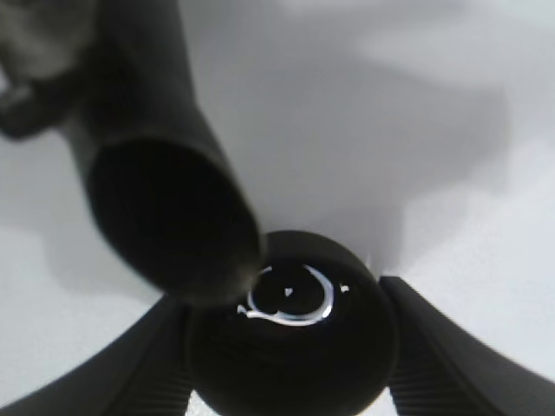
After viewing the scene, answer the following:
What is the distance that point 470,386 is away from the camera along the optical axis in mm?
69

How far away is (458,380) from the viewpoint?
72 millimetres

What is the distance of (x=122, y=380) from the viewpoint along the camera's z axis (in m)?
0.07
